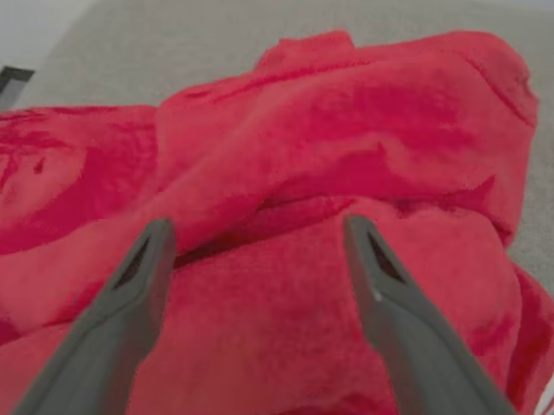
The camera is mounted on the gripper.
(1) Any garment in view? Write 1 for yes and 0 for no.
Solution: 1
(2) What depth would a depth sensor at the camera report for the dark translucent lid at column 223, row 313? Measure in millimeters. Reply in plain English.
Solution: I don't see a dark translucent lid.
